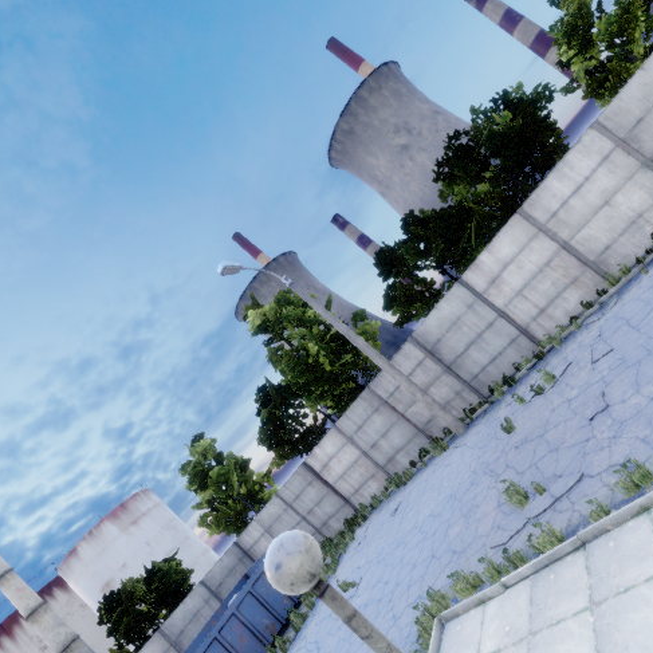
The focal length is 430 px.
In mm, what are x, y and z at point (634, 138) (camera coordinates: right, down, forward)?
(8569, -5180, 11791)

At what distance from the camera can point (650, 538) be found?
482 centimetres

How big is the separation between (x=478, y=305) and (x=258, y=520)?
16.9 m

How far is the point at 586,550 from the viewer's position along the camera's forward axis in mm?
5581

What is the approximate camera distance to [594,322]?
12029 millimetres

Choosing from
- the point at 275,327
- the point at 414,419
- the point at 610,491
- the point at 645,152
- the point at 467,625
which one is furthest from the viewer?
the point at 275,327

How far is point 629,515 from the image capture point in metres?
5.30

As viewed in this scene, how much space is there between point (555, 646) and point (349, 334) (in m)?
12.0

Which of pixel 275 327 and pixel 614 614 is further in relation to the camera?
pixel 275 327

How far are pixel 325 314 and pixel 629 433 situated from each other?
36.4 feet

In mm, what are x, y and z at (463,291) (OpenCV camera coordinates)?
(4894, -1215, 15135)

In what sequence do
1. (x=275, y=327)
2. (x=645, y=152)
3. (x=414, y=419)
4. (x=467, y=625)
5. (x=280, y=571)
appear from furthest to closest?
(x=275, y=327) → (x=414, y=419) → (x=645, y=152) → (x=467, y=625) → (x=280, y=571)

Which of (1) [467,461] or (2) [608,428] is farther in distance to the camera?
(1) [467,461]

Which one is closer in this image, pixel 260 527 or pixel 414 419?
pixel 414 419

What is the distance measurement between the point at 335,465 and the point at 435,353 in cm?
766

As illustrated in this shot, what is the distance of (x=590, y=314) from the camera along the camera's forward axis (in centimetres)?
1275

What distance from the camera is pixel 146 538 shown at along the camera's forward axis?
50773mm

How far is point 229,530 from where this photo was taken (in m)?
26.5

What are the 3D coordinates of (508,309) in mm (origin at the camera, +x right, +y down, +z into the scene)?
(6322, -579, 14615)

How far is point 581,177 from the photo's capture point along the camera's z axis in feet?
41.6

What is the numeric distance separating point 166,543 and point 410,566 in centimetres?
5047

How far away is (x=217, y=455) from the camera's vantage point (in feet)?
94.4

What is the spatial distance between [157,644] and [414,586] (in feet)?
54.9
